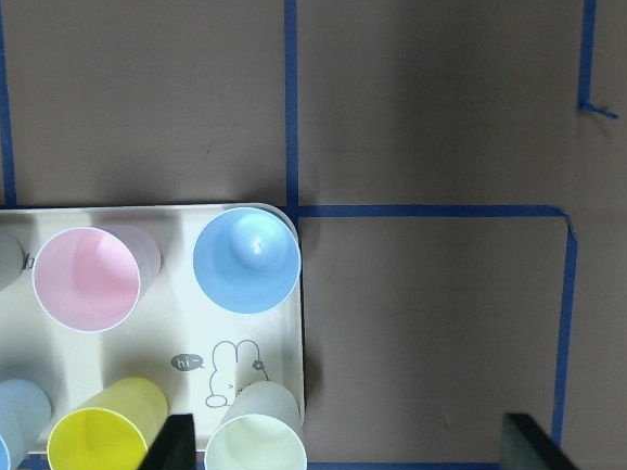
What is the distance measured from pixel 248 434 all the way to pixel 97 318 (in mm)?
176

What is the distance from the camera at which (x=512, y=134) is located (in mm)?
418

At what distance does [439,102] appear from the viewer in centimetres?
41.5

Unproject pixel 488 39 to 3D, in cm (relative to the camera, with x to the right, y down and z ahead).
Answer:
(14.1, -15.7, 40.8)

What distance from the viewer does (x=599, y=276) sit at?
436 millimetres

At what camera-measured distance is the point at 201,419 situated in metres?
0.458

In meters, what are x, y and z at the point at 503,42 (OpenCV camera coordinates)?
(0.154, -0.155, 0.408)

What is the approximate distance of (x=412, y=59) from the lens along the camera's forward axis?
16.16 inches

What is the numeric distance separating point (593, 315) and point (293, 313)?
264 millimetres

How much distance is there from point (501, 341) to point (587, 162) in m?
0.169

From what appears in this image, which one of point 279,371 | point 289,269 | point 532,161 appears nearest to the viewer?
point 289,269

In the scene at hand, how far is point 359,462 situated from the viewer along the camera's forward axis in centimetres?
46.4

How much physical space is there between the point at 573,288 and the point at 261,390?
0.283 metres

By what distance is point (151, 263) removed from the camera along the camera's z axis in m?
0.395

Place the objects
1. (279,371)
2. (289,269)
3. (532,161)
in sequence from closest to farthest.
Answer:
1. (289,269)
2. (532,161)
3. (279,371)

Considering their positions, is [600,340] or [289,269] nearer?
[289,269]

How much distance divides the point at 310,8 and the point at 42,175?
26.3 centimetres

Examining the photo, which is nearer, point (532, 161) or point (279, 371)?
point (532, 161)

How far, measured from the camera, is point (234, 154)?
0.424 m

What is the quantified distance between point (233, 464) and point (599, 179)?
0.385 meters

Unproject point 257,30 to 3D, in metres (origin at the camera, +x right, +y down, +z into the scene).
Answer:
(-0.045, -0.164, 0.408)

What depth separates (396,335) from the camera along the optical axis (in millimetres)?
446

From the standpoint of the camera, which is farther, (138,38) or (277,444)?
(277,444)
